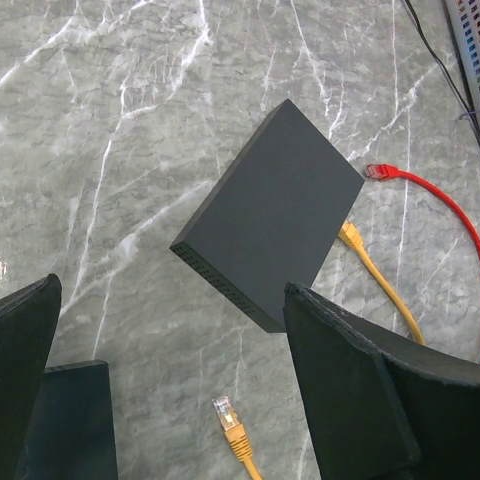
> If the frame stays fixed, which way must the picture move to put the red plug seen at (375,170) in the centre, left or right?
left
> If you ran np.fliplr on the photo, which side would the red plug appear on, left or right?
left
